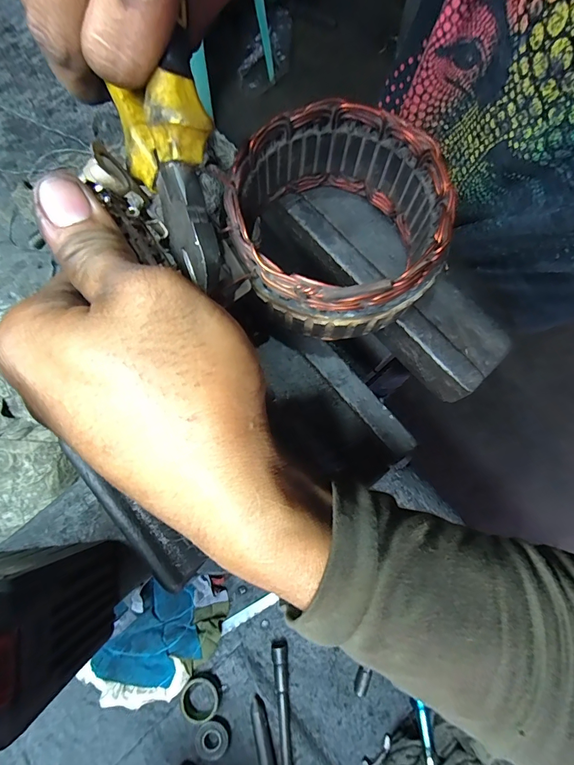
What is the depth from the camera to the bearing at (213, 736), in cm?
40.0
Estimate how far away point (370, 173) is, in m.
0.177
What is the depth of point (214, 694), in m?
0.397
